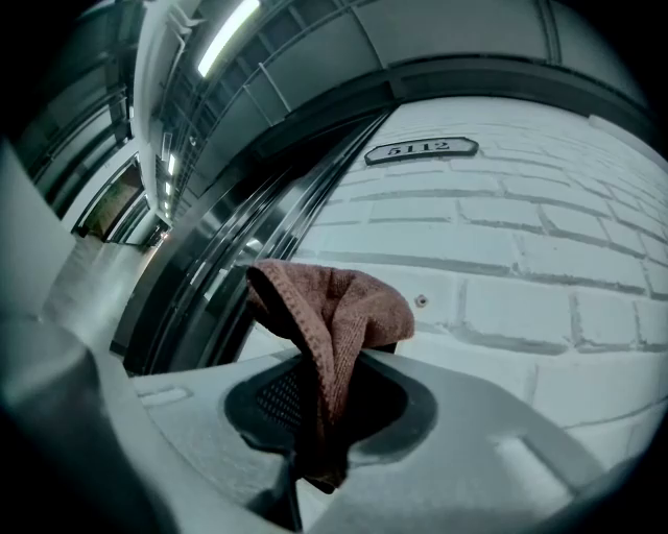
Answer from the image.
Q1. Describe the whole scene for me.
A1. A wide, rounded view shows a reddish-brown cloth at the gripper, in front of a white-painted brick wall with a small sign on it. To the left is a dark frame, and beyond it a long corridor or walkway runs into the distance. Bright strip lights hang from the ceiling.

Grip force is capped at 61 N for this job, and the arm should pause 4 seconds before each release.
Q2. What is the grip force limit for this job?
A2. 61 N

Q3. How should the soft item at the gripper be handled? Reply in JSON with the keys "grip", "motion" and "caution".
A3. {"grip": "hold a bunched fold firmly", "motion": "move slowly and smoothly", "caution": "keep loose edges from snagging on the wall or frame"}

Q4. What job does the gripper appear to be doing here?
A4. It seems to be picking up or carrying a piece of fabric in a corridor.

Q5. Depth estimate for the spot at (359, 200), please. Roughly is fine.
A5. roughly 11in

Q6. Compute the norm of the vector from the number plate at (422, 150) to the spot at (359, 200). Roughly is fine.
A6. roughly 8in

